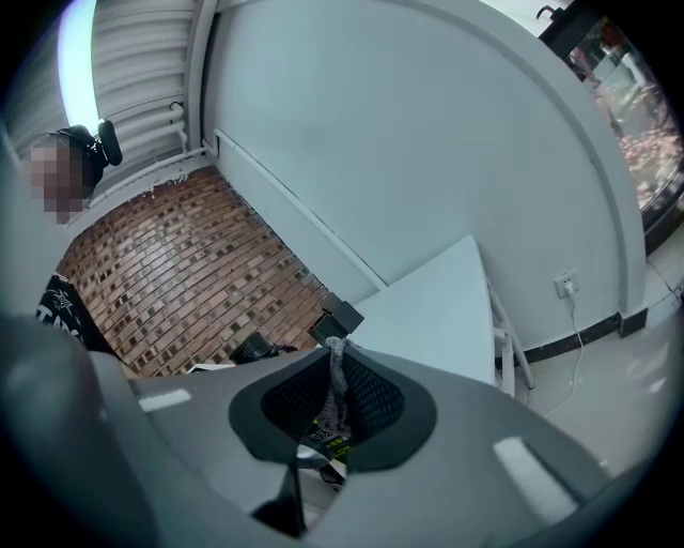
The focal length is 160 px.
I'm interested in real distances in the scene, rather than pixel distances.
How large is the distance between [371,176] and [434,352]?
0.515 metres

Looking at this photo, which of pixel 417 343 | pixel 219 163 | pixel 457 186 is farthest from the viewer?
pixel 219 163

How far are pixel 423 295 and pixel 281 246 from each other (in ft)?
2.970

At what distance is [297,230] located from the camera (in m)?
0.874

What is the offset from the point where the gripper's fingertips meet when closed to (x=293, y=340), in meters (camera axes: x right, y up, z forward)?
(-0.250, -0.333, 0.697)

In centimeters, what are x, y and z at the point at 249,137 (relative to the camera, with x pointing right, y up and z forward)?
(-51.0, 73.1, 67.4)

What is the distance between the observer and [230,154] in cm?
84.1

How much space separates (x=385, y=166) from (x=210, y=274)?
97.2 centimetres

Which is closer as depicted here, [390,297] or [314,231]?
[390,297]

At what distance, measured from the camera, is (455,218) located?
0.402 meters

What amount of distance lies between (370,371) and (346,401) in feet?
0.143

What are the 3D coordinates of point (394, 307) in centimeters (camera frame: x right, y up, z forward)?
(16.1, -11.7, 46.3)

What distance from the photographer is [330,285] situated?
0.979m

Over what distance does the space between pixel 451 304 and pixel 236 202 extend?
133.2 centimetres

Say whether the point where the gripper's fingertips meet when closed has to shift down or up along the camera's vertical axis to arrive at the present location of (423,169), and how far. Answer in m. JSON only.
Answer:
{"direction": "up", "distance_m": 0.333}

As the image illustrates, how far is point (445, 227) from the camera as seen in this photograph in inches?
17.15

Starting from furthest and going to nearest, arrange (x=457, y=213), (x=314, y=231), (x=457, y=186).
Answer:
(x=314, y=231), (x=457, y=213), (x=457, y=186)

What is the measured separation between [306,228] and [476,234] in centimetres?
73.4

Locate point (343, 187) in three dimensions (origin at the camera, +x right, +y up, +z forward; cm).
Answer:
(0.9, 30.6, 56.9)

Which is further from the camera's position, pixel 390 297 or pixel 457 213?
pixel 390 297

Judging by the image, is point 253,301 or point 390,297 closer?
point 390,297

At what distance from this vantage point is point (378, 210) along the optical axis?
1.775ft

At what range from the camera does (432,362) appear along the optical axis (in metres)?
0.202

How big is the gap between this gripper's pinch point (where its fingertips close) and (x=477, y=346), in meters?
0.196

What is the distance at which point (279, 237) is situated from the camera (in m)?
1.029

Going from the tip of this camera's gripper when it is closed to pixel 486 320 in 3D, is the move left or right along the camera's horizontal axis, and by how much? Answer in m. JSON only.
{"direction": "right", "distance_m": 0.211}

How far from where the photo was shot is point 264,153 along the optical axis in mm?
686
